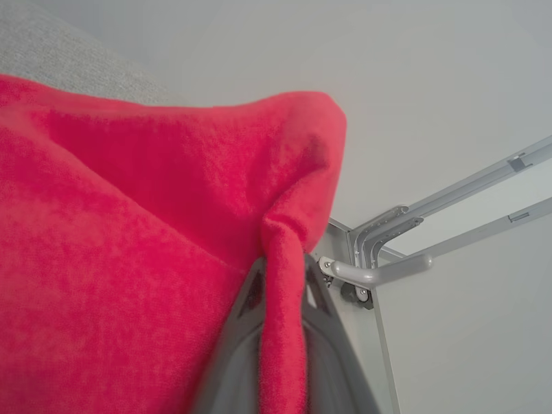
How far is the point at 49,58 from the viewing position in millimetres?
220

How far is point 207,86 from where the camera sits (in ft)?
1.689

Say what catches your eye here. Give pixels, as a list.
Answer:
- red garment (46, 249)
- plain wall (456, 43)

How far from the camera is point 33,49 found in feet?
0.705

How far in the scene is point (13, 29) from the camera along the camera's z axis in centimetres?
21.2

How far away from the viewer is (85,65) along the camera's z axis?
0.238m
